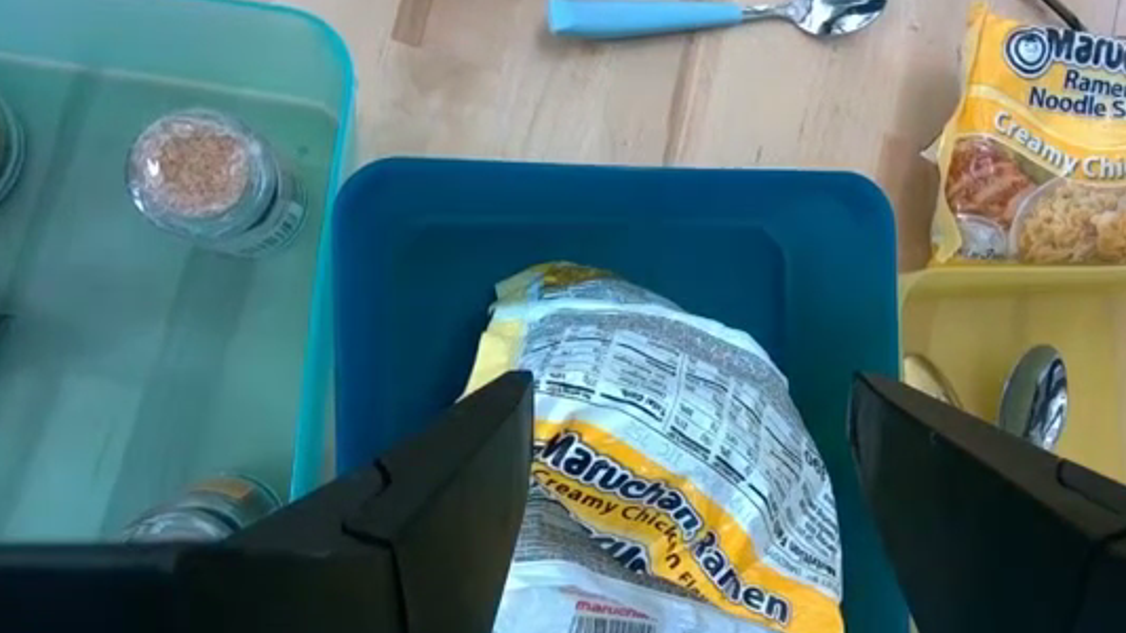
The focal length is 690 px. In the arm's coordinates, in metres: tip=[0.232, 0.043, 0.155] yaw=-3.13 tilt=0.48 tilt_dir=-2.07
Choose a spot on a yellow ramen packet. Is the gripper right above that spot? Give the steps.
Yellow ramen packet: at (671, 444)
Where the gripper would land: (602, 368)
Gap right in the picture ~ 0.018 m
Gap up in the picture ~ -0.020 m
Picture right, in the arm's axes = (cos(yaw), sin(yaw)) = (cos(-3.13), sin(-3.13)) = (-1.000, -0.012)
Picture up, in the arm's axes = (-sin(yaw), cos(yaw)) = (0.012, -1.000)
Move = gap right * picture right + gap up * picture up = 0.018 * (-1.000, -0.012) + (-0.020) * (0.012, -1.000) = (-0.018, 0.020) m
Target = tip + move = (0.232, 0.043) + (-0.018, 0.020) = (0.214, 0.063) m
Distance to move = sqrt((-0.018)**2 + 0.020**2) = 0.027 m
Lined up (within 0.02 m)? 0.027 >= 0.02, so no
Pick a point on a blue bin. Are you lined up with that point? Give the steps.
Blue bin: at (610, 209)
Where the gripper would land: (602, 368)
Gap right in the picture ~ 0.020 m
Gap up in the picture ~ 0.056 m
Picture right, in the arm's axes = (cos(yaw), sin(yaw)) = (cos(-3.13), sin(-3.13)) = (-1.000, -0.012)
Picture up, in the arm's axes = (-sin(yaw), cos(yaw)) = (0.012, -1.000)
Move = gap right * picture right + gap up * picture up = 0.020 * (-1.000, -0.012) + 0.056 * (0.012, -1.000) = (-0.019, -0.056) m
Target = tip + move = (0.232, 0.043) + (-0.019, -0.056) = (0.213, -0.013) m
Distance to move = sqrt((-0.019)**2 + (-0.056)**2) = 0.059 m
Lined up (within 0.02 m)? 0.059 >= 0.02, so no
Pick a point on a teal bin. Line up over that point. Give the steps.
Teal bin: at (81, 315)
Where the gripper would land: (602, 368)
Gap right in the picture ~ -0.165 m
Gap up in the picture ~ 0.015 m
Picture right, in the arm's axes = (cos(yaw), sin(yaw)) = (cos(-3.13), sin(-3.13)) = (-1.000, -0.012)
Picture up, in the arm's axes = (-sin(yaw), cos(yaw)) = (0.012, -1.000)
Move = gap right * picture right + gap up * picture up = -0.165 * (-1.000, -0.012) + 0.015 * (0.012, -1.000) = (0.165, -0.013) m
Target = tip + move = (0.232, 0.043) + (0.165, -0.013) = (0.397, 0.030) m
Distance to move = sqrt(0.165**2 + (-0.013)**2) = 0.166 m
Lined up before moving (within 0.02 m)? 0.166 >= 0.02, so no
